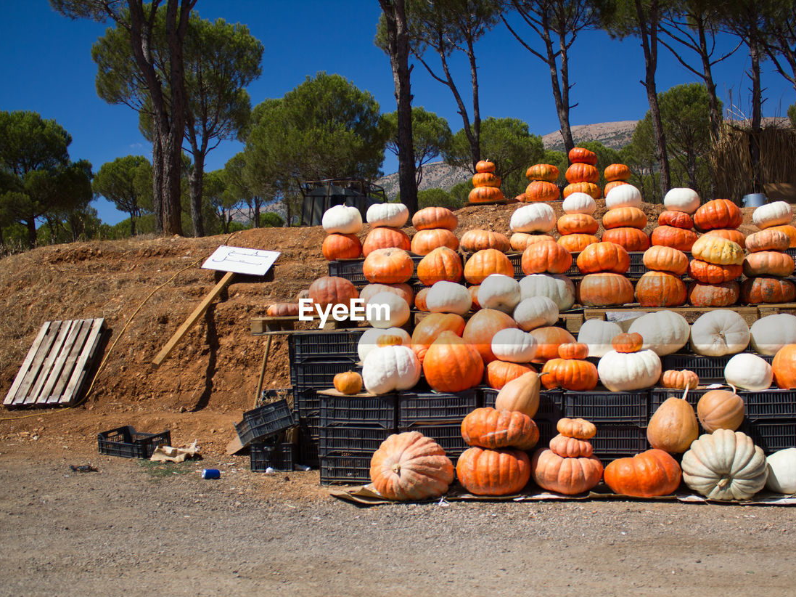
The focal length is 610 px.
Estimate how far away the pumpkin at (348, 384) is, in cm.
498.0
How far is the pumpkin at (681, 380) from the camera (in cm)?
470.7
